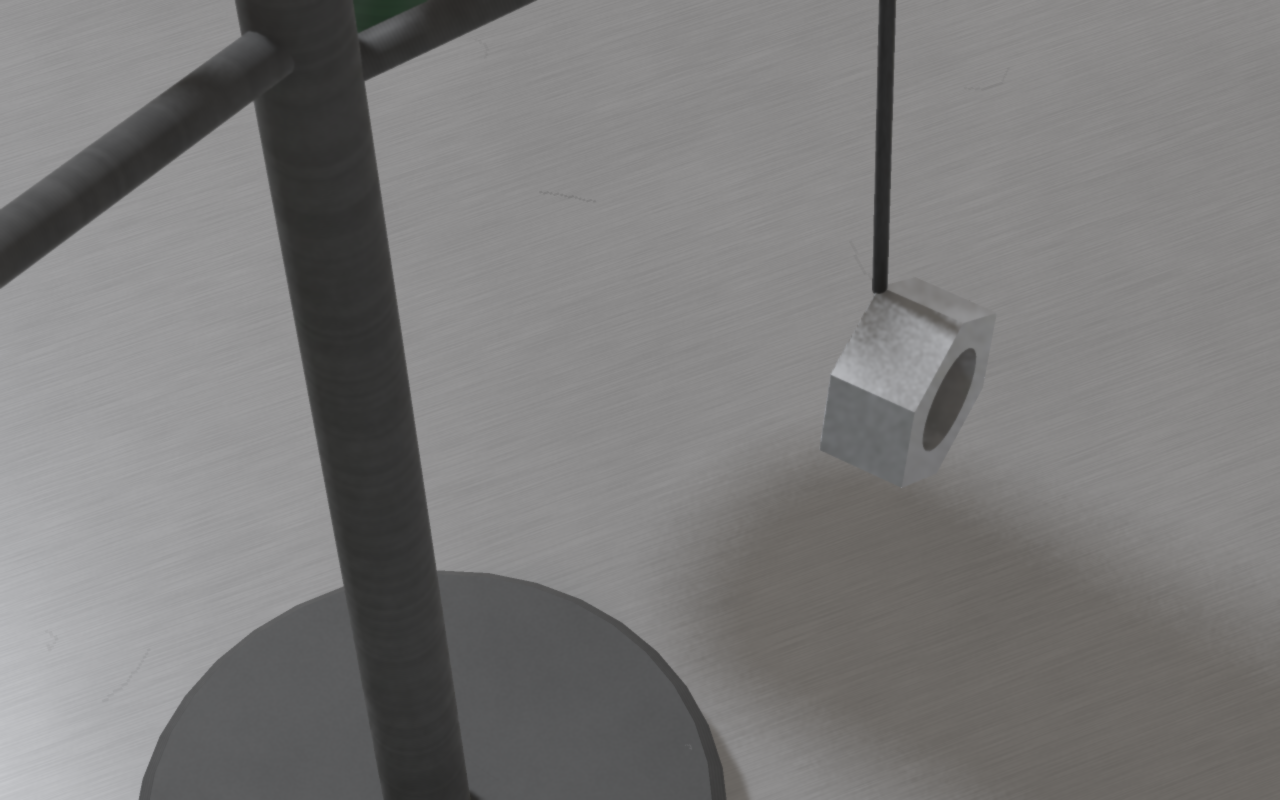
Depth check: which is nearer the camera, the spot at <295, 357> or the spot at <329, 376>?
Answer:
the spot at <329, 376>
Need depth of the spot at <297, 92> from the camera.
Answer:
52.5 centimetres
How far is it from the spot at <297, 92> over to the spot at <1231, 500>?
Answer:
30.2 centimetres
